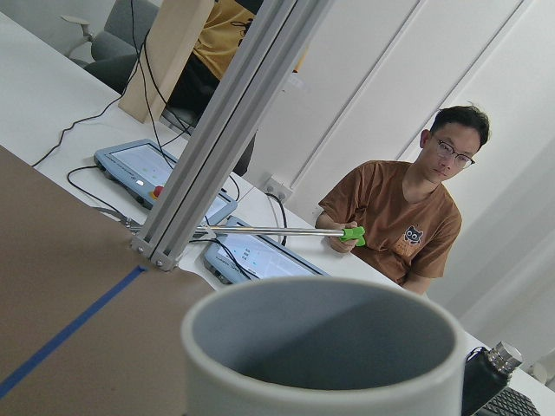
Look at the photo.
Q1. I want to know how far the spot at (274, 178) is from the spot at (87, 374). I need it in meters. Digits only.
A1. 2.17

Q2. Which is the more faraway one, the spot at (506, 133) or the spot at (408, 258)?
A2. spot at (506, 133)

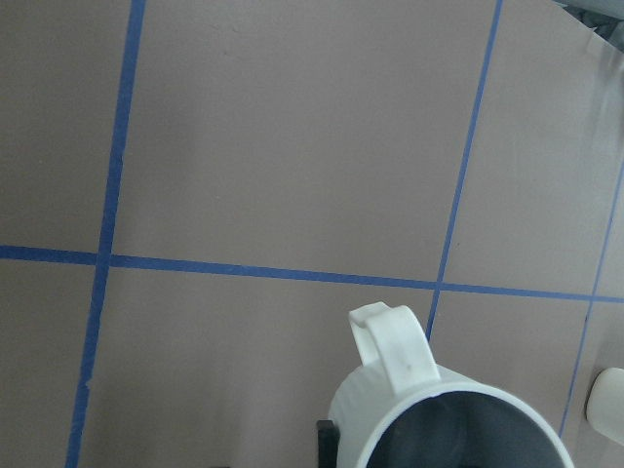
Q3. I want to know how far the spot at (311, 398) is from the spot at (275, 330). I need it in meters. Digits only.
A3. 0.10

Q4. Which is the more faraway one, the spot at (546, 214) or the spot at (275, 330)?
A4. spot at (546, 214)

